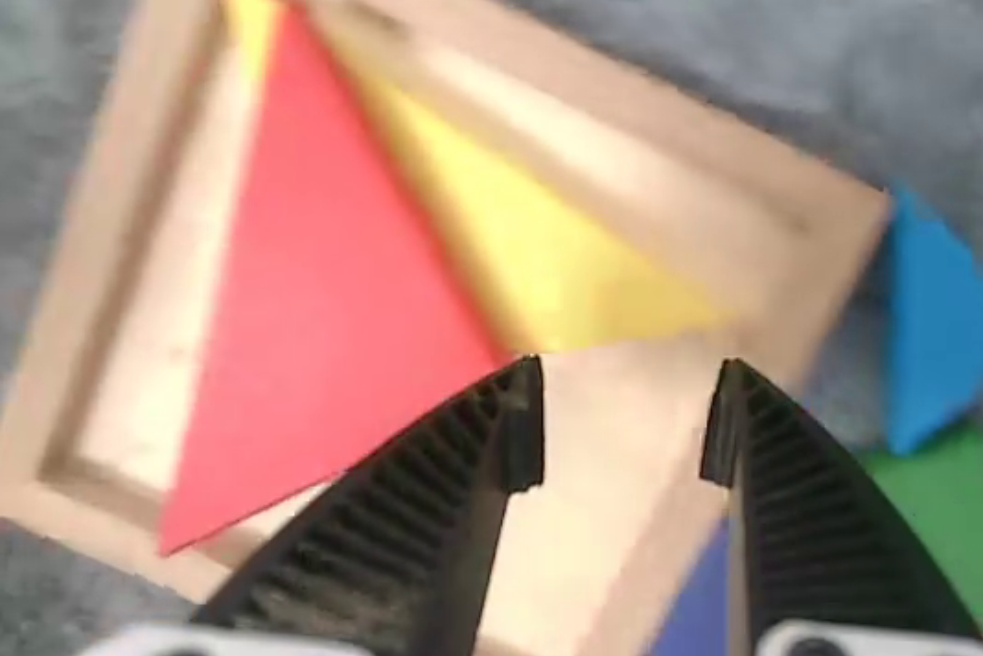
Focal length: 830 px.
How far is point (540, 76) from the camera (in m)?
0.14
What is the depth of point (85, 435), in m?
0.16
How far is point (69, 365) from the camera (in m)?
0.15
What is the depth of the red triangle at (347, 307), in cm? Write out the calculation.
Actual size ≈ 4.7 cm
Opposite edges: (224, 279), (493, 342)
Size in pixels = √((493 - 224)² + (342 - 279)²) = 276 px
Depth = focal length · actual size / size in pixels = 830 · 4.7 / 276 = 14.1 cm
